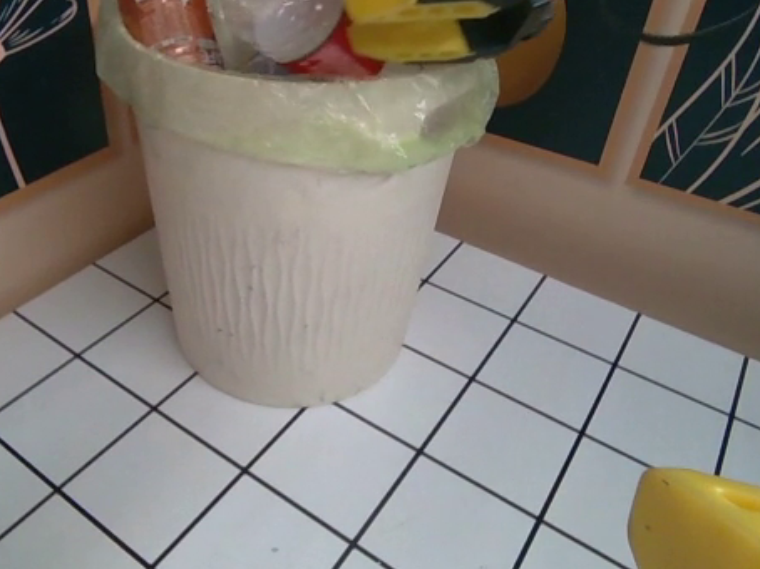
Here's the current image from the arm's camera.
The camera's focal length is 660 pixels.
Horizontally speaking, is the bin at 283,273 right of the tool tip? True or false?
false
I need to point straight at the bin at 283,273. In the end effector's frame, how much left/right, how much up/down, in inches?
The in-plane displacement from the gripper axis to the bin at 283,273 amounts to 0.5 inches to the left and 5.6 inches down.
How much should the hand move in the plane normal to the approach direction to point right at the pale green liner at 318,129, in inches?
It's 0.4 inches to the right and 1.2 inches down in the gripper's frame.
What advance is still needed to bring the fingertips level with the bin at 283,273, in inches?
Close to 13.4 inches.
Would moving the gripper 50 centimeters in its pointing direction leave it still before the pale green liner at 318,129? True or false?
false
